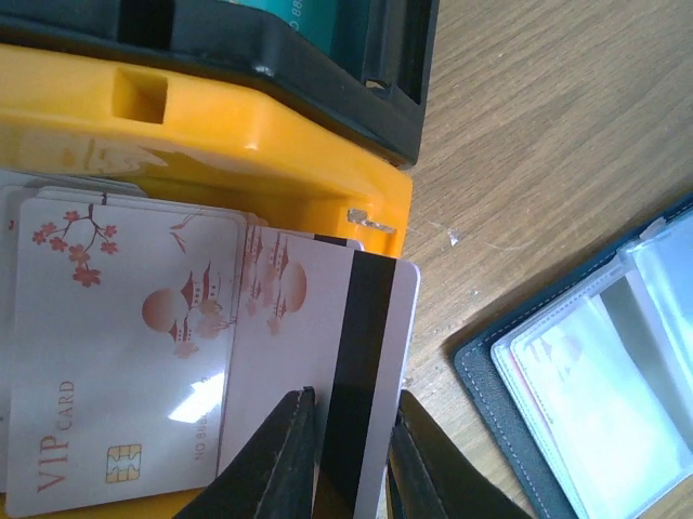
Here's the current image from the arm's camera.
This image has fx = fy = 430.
How far is the pale card at [284, 325] from where the picture was taken?
Approx. 10.2cm
What's the length of the vector from the orange bin at [218, 142] to the pale card at [284, 325]?
Approx. 5.2cm
If you stretched a string from point [397, 68] straight to point [609, 305], how long would it be?
Approx. 11.8cm
What's the depth of point [674, 54] in this frame?
Approx. 15.9cm
Along the viewing direction, how far away is the orange bin at [218, 142]?
Approx. 6.3cm
does the camera sit more than 20cm from point [449, 280]
No
